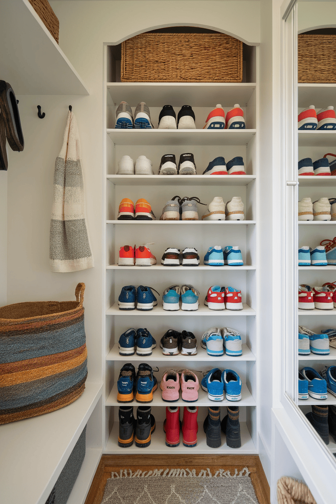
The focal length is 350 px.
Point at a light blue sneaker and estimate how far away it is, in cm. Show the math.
Pixel: (213, 384)
Opposite edges: (211, 369), (215, 400)
Span in pixels = √((215 - 211)² + (400 - 369)²) = 31 px
Physical span ≈ 14.9 cm
Distance from the camera = focal length × physical span / span in pixels = 350 × 14.9 / 31 = 168.2 cm
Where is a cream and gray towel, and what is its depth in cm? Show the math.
Pixel: (69, 207)
Opposite edges: (69, 111), (69, 271)
Span in pixels = 271 - 111 = 160 px
Physical span ≈ 73.7 cm
Distance from the camera = focal length × physical span / span in pixels = 350 × 73.7 / 160 = 161.2 cm
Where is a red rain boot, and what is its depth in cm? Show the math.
Pixel: (190, 426)
Opposite edges: (189, 446), (190, 406)
Span in pixels = √((190 - 189)² + (446 - 406)²) = 40 px
Physical span ≈ 19.3 cm
Distance from the camera = focal length × physical span / span in pixels = 350 × 19.3 / 40 = 168.9 cm
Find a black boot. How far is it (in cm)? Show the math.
Pixel: (232, 427)
Opposite edges: (230, 406), (233, 447)
Span in pixels = √((233 - 230)² + (447 - 406)²) = 41 px
Physical span ≈ 19.8 cm
Distance from the camera = focal length × physical span / span in pixels = 350 × 19.8 / 41 = 169.0 cm
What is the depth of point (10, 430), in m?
1.247
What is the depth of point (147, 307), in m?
1.703
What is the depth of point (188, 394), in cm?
164.9
